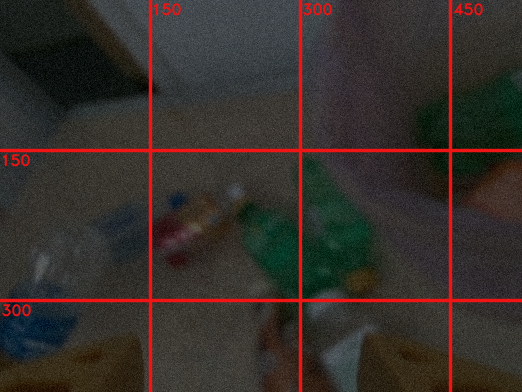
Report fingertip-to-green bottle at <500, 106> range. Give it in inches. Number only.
11.2
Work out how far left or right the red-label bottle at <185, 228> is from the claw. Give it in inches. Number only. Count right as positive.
-3.2
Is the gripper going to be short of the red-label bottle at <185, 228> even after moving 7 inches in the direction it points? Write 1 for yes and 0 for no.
1
